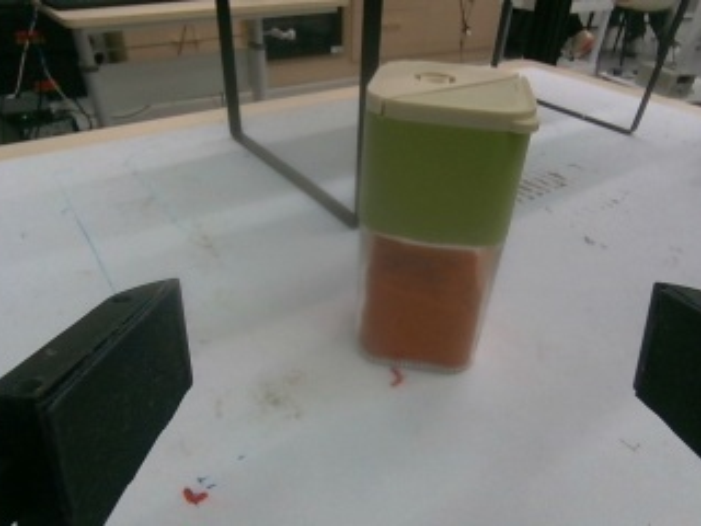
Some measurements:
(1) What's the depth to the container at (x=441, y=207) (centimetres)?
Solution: Estimated at 17.5 cm.
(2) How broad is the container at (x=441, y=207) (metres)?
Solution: Around 0.056 m, I'd say.
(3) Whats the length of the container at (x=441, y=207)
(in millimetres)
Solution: Somewhere around 134 mm.
